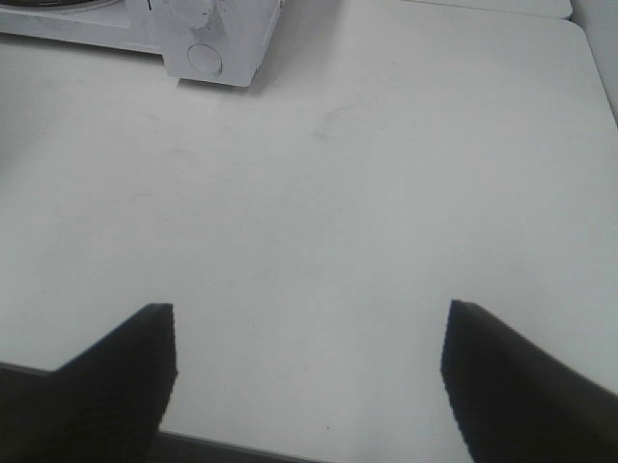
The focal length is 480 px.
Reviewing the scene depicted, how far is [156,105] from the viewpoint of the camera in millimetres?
526

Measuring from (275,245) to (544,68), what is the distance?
413 mm

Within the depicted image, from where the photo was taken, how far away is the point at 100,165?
0.471 m

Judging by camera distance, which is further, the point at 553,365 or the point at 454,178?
the point at 454,178

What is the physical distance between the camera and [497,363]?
0.092m

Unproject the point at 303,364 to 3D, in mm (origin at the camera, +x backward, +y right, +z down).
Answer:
(-361, -4, 114)

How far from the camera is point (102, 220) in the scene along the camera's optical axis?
432 millimetres

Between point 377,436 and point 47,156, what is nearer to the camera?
point 377,436

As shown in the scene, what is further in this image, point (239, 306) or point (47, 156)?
point (47, 156)

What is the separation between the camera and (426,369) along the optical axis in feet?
1.185

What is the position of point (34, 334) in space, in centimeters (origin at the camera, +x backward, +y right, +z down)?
(-36.8, -20.8, 9.2)

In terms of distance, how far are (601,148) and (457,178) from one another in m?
0.169

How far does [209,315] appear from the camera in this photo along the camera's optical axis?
381 mm

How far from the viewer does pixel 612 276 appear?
0.418 m

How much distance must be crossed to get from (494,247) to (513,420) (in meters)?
0.367

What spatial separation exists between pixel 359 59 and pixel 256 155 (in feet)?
0.664

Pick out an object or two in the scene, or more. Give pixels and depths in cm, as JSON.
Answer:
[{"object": "microwave", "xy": [222, 39], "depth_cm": 48.2}]

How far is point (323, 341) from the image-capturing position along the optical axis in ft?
1.219
